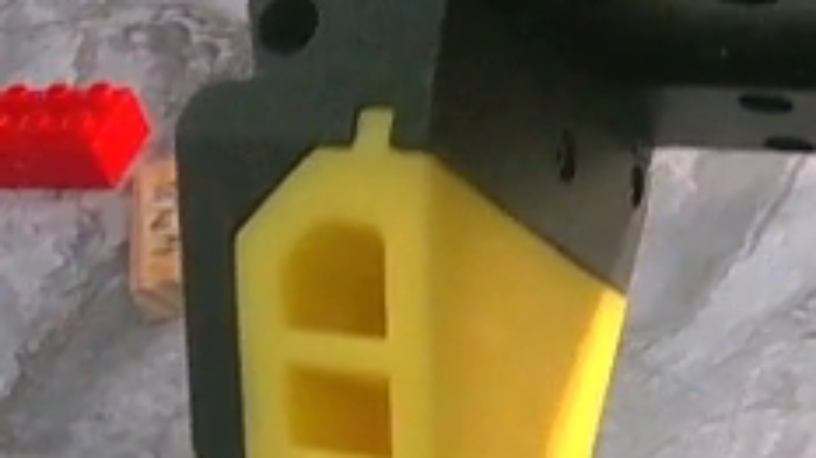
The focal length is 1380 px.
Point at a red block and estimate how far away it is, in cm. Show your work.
Position in the image: (12, 138)
Edges: (40, 89), (40, 187)
Apparent span = 187 - 89 = 98 px
Actual span ≈ 3.3 cm
Distance from the camera = focal length × actual span / apparent span = 1380 × 3.3 / 98 = 46.5 cm
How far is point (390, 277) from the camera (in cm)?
11.9
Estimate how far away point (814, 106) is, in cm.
14.6
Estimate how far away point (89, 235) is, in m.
0.44
